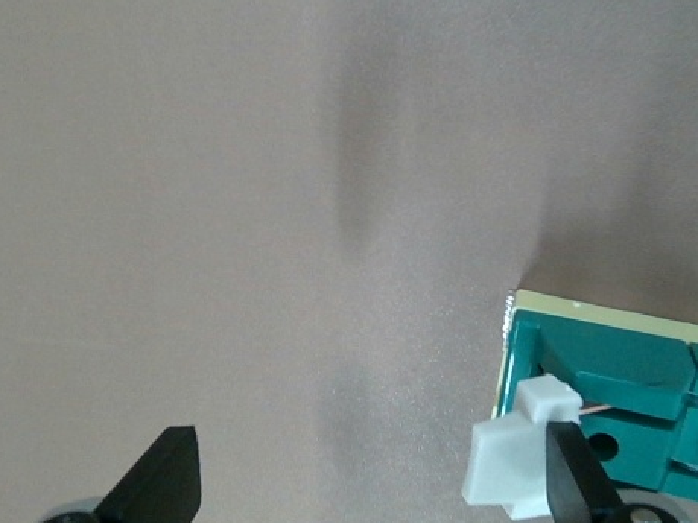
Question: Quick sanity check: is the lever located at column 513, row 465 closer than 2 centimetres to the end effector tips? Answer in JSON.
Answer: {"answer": false}

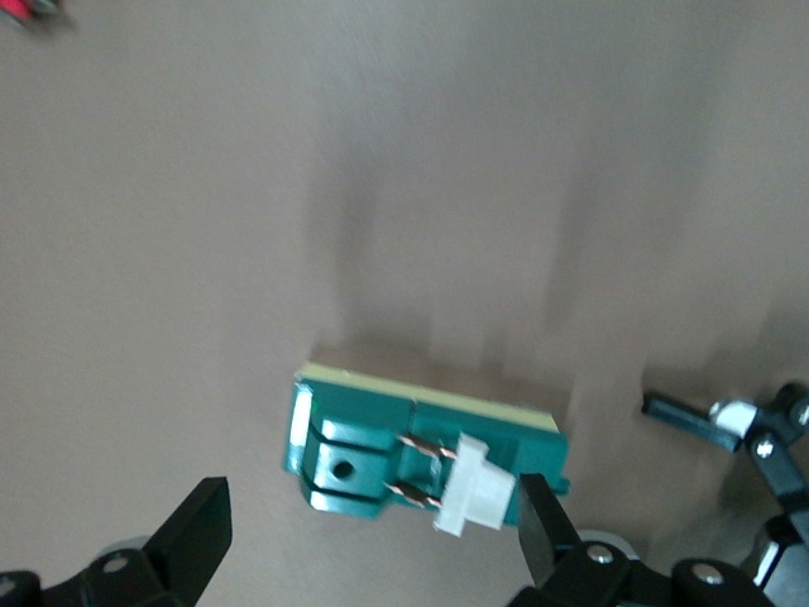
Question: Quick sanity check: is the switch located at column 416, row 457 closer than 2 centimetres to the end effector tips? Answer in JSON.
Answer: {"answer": false}

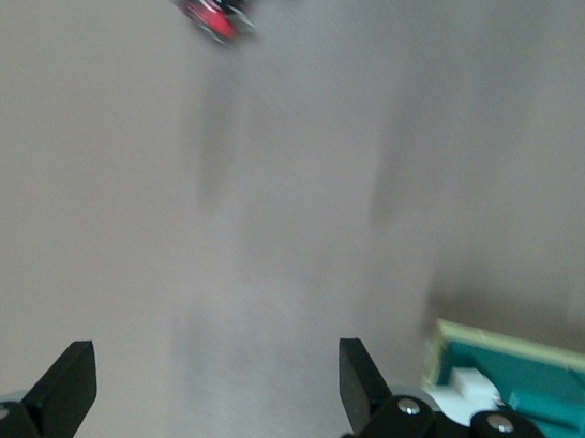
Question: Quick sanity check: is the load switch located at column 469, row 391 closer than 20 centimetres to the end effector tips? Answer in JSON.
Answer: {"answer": true}

